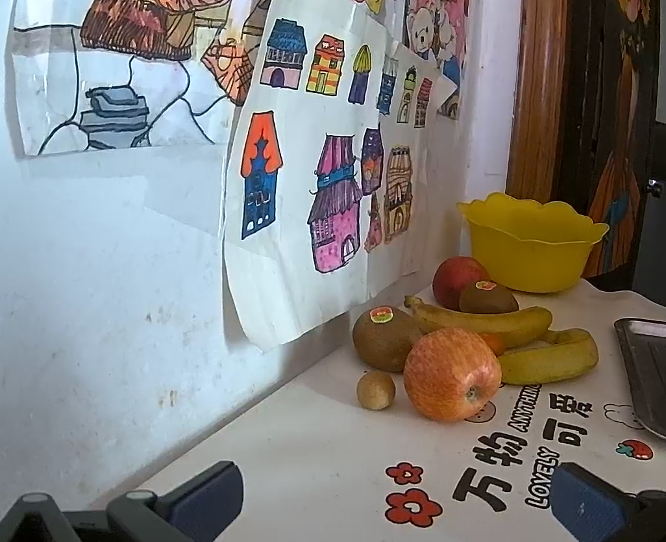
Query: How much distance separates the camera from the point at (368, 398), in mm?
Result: Depth: 321 mm.
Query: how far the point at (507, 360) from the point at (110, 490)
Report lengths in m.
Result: roughly 0.305 m
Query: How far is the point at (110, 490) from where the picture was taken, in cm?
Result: The camera is 21.8 cm from the point at (110, 490).
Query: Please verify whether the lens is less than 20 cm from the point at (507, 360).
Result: No.
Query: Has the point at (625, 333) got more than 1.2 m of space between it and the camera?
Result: No.
